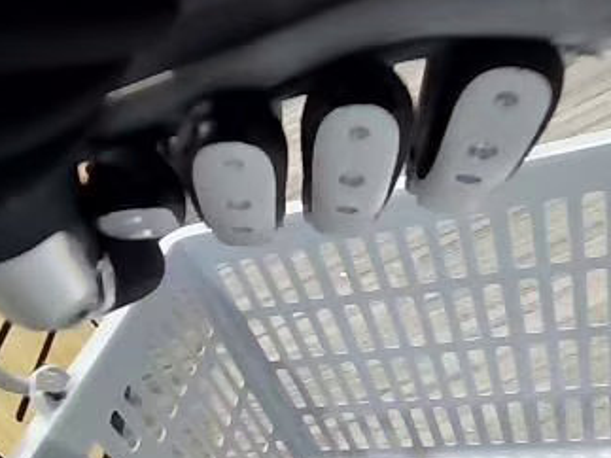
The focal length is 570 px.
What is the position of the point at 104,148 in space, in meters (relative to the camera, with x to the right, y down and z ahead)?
(-0.033, -0.013, 0.091)

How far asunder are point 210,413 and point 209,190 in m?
0.256

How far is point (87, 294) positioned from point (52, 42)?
0.162 ft

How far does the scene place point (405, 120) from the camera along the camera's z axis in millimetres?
82

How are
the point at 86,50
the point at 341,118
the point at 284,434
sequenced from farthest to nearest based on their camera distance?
the point at 284,434
the point at 341,118
the point at 86,50

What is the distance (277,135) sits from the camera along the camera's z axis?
0.085 metres

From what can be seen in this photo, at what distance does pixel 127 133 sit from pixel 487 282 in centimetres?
24.8

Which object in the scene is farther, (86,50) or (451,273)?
(451,273)

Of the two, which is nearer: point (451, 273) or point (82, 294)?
point (82, 294)

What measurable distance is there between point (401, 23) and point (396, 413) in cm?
33.1

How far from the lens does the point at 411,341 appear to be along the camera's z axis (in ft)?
1.092

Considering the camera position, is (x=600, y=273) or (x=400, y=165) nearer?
(x=400, y=165)

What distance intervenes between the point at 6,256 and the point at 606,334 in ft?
0.997

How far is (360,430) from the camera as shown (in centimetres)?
38.6

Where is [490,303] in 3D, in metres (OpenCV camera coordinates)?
(0.097, 0.040, 0.311)

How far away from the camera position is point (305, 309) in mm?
332

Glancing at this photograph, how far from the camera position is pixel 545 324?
310 millimetres

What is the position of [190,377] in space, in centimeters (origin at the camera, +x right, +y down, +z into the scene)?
(-6.3, 8.1, 30.5)

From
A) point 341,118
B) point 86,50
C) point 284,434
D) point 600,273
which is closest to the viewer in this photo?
point 86,50

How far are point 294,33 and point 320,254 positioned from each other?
0.237 meters

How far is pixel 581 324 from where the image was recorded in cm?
30.4

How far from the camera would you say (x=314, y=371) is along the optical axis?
364 millimetres

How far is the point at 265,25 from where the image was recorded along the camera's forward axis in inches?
2.99
